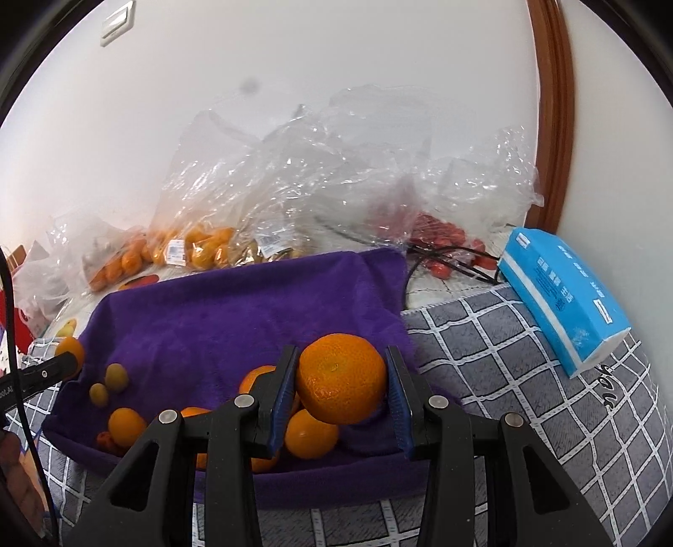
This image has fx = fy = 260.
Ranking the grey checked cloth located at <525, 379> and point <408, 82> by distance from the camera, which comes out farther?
point <408, 82>
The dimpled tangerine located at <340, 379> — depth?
0.093 meters
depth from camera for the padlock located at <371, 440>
I can't answer that: there isn't a padlock in the photo.
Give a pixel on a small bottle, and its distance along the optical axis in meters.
The camera can't see the small bottle from here.
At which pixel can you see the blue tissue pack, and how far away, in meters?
<563, 290>, 0.162 meters
